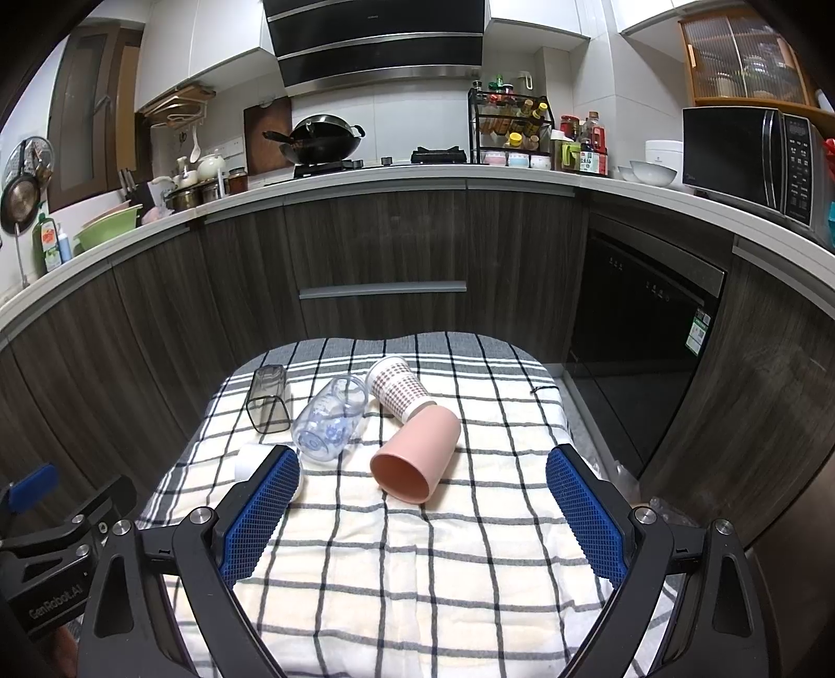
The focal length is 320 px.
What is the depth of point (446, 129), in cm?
121.0
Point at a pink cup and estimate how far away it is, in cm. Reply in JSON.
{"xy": [421, 464], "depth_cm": 30.2}
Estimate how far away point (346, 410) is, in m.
0.395
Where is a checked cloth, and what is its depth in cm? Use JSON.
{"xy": [479, 582], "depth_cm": 24.6}
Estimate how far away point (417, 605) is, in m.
0.229
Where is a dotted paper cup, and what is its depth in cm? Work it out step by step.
Position in the image: (392, 382)
Opposite edges: (380, 402), (415, 376)
Apparent size = √((415 - 380)² + (402 - 376)²) = 44 px
Real size ≈ 6.0 cm
Distance = focal length · real size / apparent size = 320 · 6.0 / 44 = 43.6 cm
